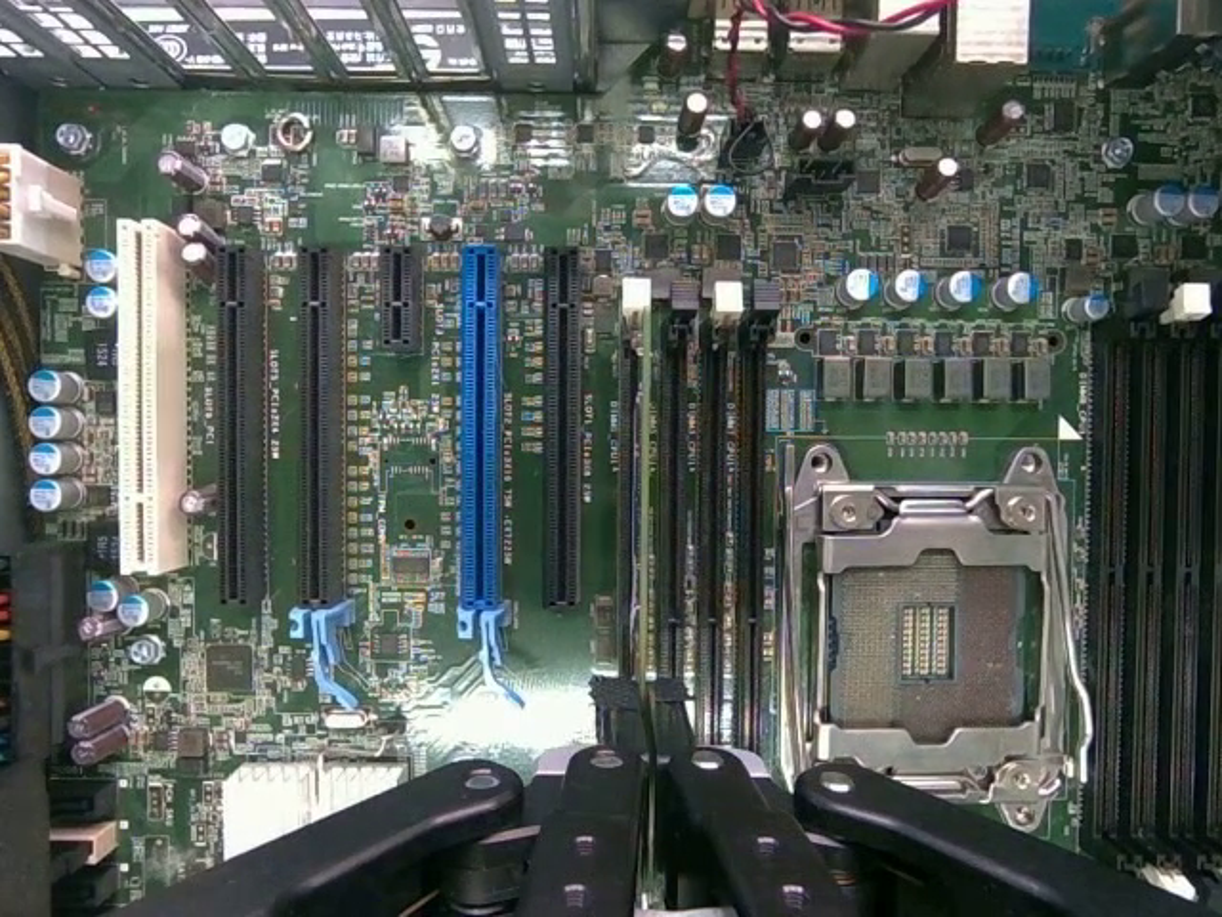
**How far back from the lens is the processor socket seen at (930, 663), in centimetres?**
Approx. 19.7 centimetres

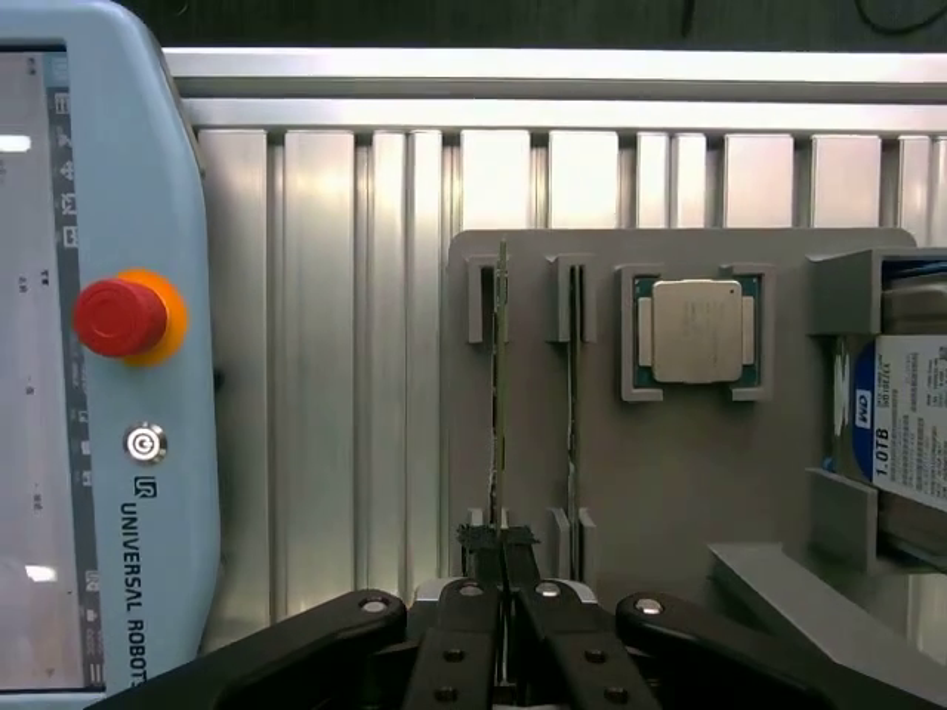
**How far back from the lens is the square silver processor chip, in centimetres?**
Approx. 24.5 centimetres

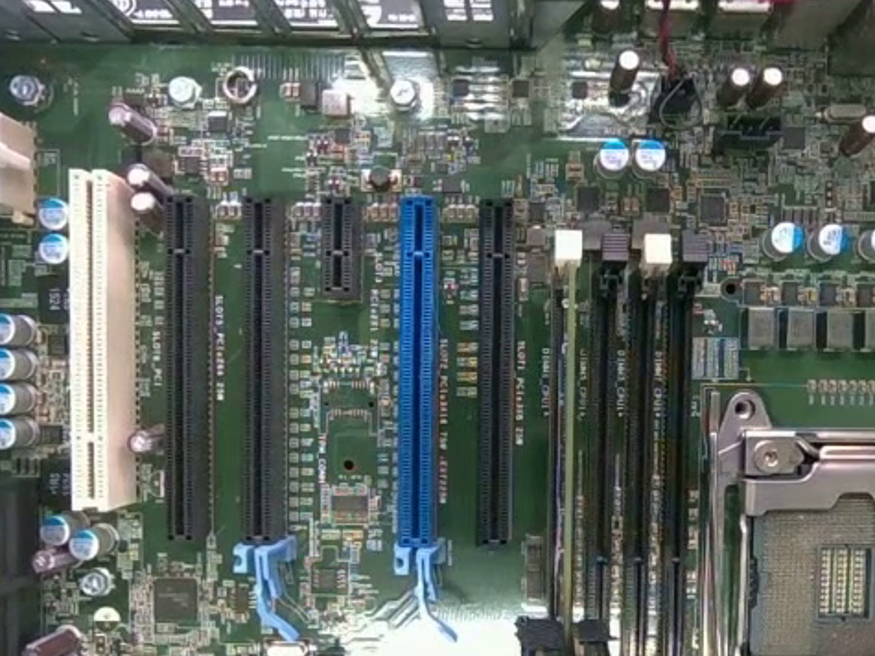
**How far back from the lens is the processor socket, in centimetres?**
Approx. 19.6 centimetres

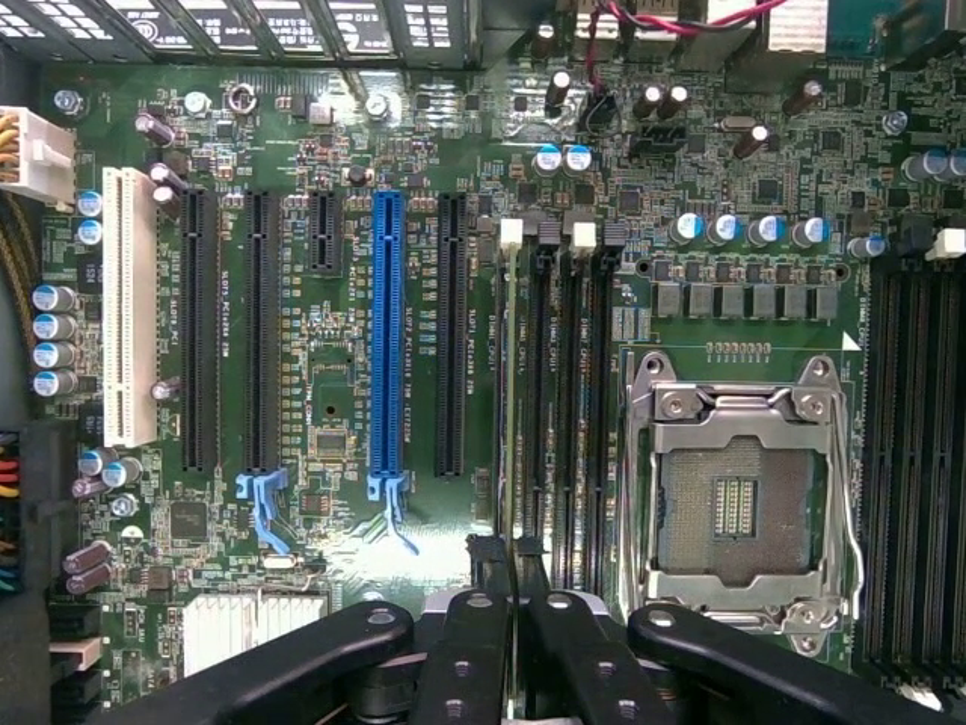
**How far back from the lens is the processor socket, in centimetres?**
Approx. 19.7 centimetres

